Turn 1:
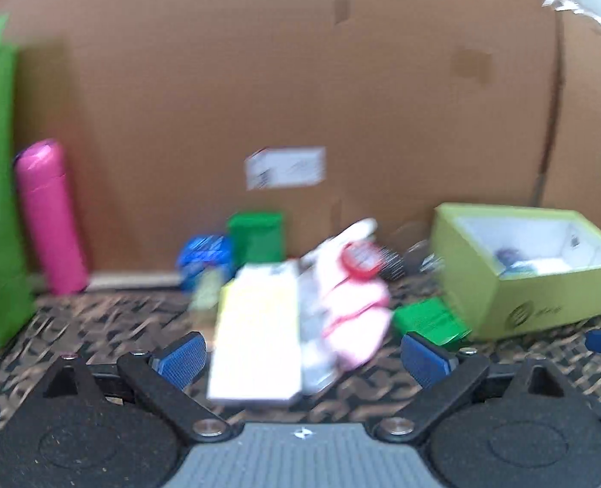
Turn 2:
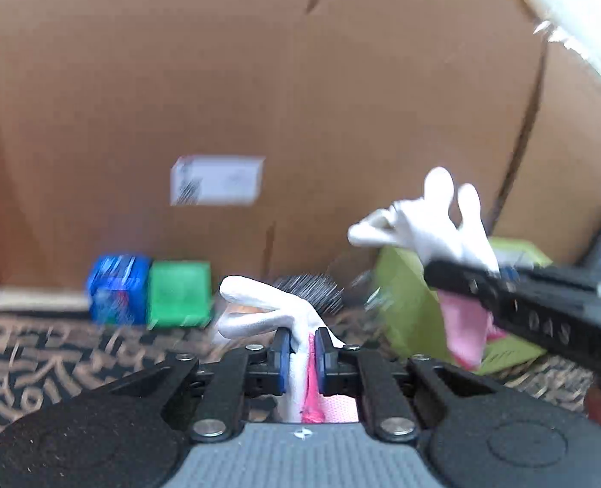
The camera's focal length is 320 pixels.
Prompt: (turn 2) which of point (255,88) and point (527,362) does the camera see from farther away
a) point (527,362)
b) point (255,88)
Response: a

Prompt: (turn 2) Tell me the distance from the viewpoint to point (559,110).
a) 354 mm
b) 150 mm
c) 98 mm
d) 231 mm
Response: a

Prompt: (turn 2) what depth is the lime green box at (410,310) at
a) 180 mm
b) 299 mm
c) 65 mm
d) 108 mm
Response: b

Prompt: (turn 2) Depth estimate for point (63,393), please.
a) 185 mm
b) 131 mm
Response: a

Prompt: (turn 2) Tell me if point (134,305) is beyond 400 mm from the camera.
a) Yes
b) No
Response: b

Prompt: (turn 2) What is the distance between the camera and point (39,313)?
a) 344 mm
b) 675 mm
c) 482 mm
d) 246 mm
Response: d

